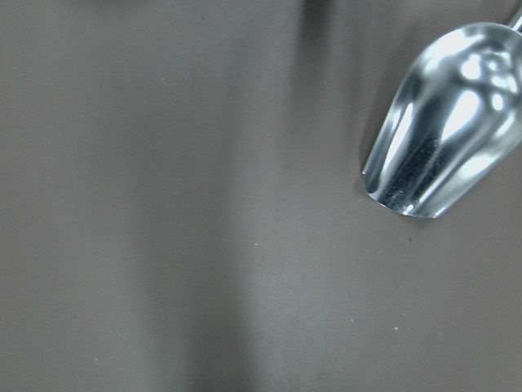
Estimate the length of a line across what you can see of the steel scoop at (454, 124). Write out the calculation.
Real size ≈ 14.8 cm
Edge pixels: (415, 214), (500, 24)
Size in the image = √((500 - 415)² + (214 - 24)²) = 208 px
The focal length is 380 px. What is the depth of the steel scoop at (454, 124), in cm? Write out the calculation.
Distance from the camera = focal length × real size / size in the image = 380 × 14.8 / 208 = 27.0 cm
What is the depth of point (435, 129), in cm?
28.4
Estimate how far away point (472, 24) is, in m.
0.297
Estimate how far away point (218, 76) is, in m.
0.307
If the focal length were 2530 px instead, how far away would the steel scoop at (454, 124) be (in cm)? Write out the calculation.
Distance from the camera = focal length × real size / size in the image = 2530 × 14.8 / 208 = 180.0 cm
